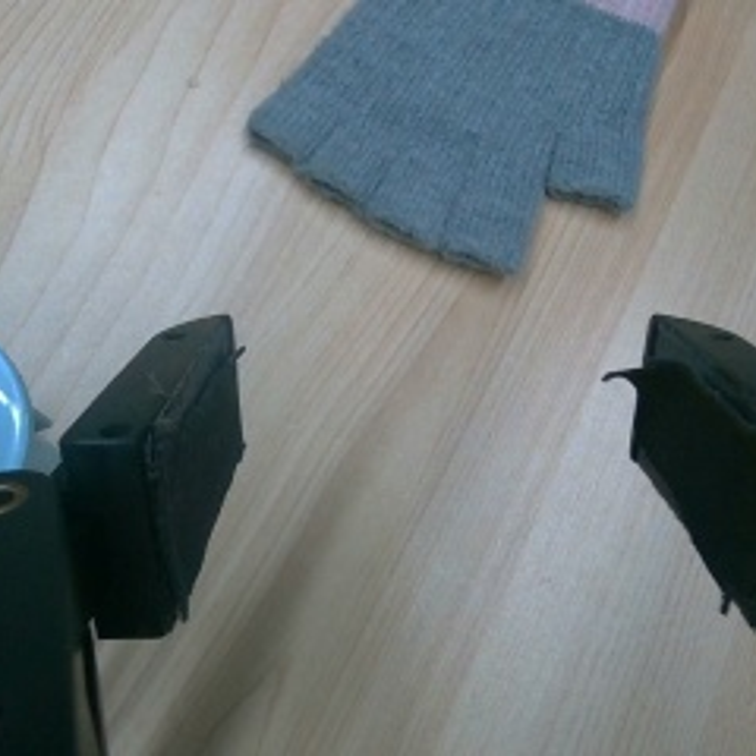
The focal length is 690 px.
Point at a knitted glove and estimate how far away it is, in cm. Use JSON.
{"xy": [461, 105], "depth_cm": 22.0}
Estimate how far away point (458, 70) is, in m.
0.223
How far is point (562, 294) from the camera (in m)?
0.208
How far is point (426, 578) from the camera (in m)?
0.176
